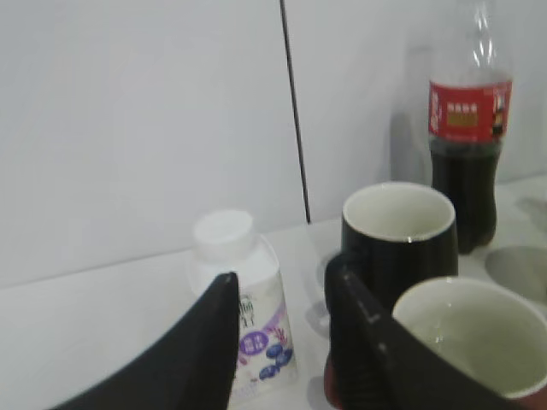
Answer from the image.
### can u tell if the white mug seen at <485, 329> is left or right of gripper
right

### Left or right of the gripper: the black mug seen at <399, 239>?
right

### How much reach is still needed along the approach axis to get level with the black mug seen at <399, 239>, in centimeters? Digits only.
15.3

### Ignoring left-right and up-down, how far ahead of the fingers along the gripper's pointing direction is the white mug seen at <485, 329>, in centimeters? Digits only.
9.7

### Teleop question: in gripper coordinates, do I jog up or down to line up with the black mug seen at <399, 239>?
down

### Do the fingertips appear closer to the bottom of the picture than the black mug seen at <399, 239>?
yes

